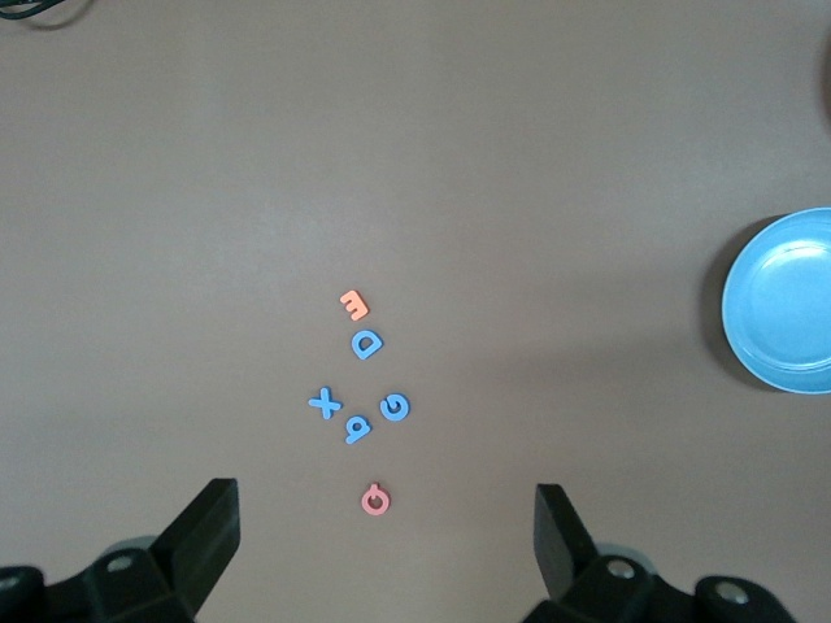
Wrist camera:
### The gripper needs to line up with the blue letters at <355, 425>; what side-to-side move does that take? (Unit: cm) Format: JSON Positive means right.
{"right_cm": -6.7}

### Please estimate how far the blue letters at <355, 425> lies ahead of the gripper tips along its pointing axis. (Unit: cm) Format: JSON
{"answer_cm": 42.7}

